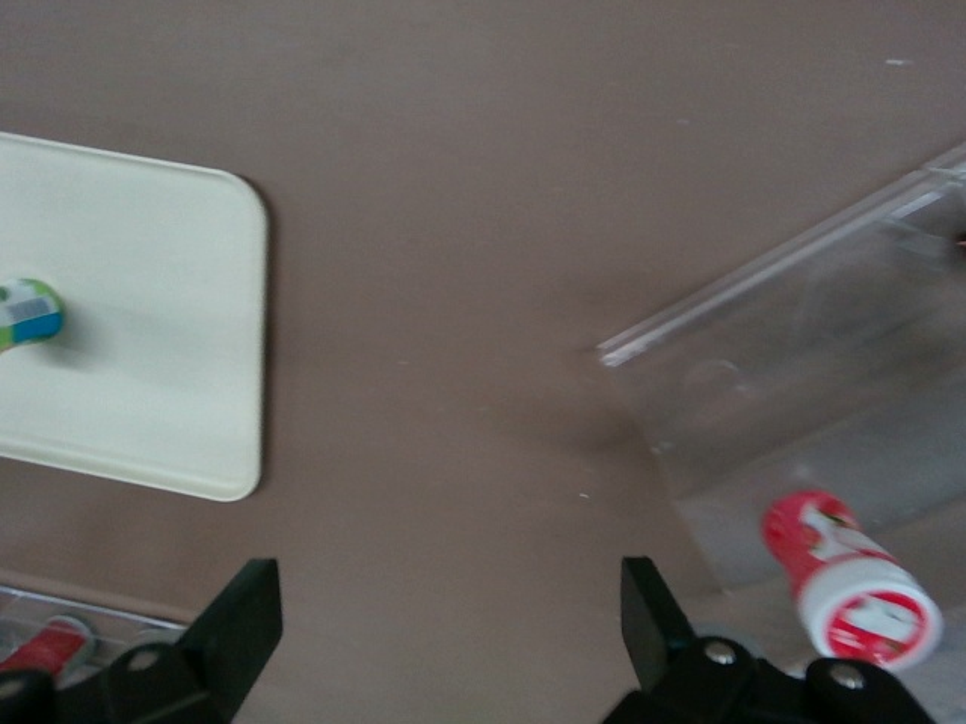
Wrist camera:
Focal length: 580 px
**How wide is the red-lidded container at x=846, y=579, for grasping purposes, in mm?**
around 56 millimeters

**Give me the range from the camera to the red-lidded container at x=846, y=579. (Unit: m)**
around 0.268 meters

